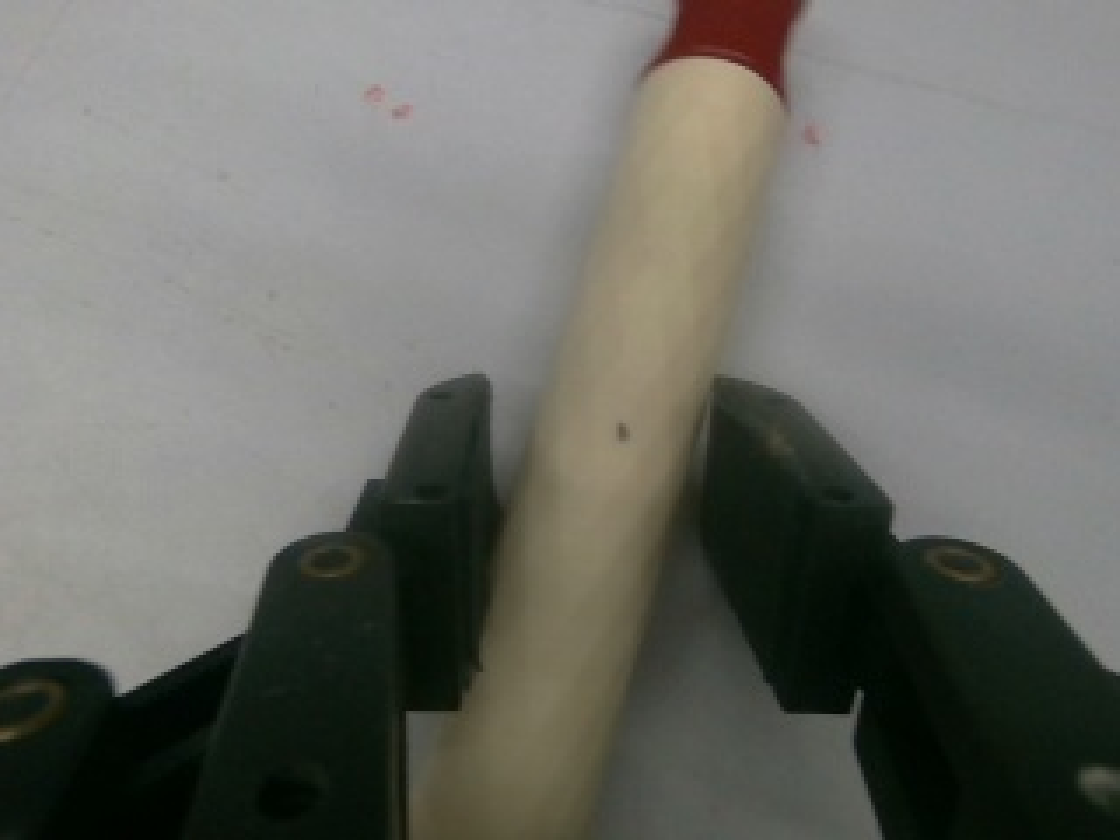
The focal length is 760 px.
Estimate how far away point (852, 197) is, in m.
0.130
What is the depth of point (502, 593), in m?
0.084
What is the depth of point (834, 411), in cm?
11.8
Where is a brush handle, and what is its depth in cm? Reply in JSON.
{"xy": [638, 351], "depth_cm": 9.0}
